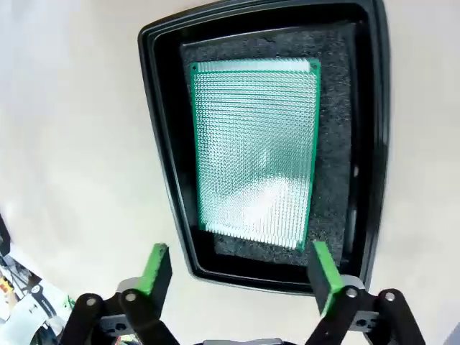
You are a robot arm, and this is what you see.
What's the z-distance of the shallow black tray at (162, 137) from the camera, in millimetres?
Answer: 162
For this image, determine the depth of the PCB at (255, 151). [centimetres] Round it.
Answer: 16
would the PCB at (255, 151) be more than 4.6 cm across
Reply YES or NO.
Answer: YES
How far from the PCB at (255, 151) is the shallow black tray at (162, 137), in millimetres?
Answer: 61
